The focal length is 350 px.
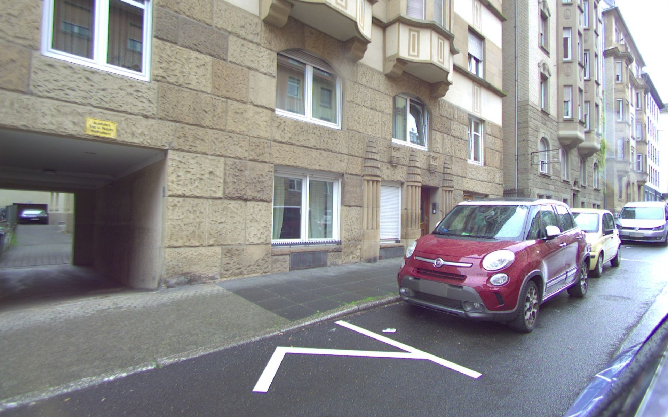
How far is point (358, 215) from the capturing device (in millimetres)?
8768

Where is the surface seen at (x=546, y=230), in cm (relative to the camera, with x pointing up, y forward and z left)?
(-35, 476, -299)

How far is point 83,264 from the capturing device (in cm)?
1242

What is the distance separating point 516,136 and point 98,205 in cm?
1831

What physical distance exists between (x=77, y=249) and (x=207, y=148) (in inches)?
380

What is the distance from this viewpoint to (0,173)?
33.4 feet

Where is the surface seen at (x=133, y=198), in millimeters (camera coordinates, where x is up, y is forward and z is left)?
(136, 7846, 4461)

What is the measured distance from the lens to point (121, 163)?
7.89 metres

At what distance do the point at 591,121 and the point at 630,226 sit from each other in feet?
34.4

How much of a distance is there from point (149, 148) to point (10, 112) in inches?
72.9

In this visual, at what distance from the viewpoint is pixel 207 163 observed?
6285 mm

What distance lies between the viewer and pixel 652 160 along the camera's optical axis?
41.9 meters

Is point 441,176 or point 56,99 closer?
point 56,99

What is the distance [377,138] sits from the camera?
930cm

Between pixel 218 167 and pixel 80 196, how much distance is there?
9.40 metres

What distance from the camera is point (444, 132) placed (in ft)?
37.6

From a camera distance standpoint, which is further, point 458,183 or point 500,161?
point 500,161

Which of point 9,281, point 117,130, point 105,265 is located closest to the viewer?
point 117,130

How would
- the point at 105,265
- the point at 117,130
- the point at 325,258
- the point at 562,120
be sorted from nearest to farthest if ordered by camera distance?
the point at 117,130 → the point at 325,258 → the point at 105,265 → the point at 562,120

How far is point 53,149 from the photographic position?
20.5ft

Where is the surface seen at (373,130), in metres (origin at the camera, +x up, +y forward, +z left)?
(1.90, 9.22, -1.18)

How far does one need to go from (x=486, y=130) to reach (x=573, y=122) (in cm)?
956
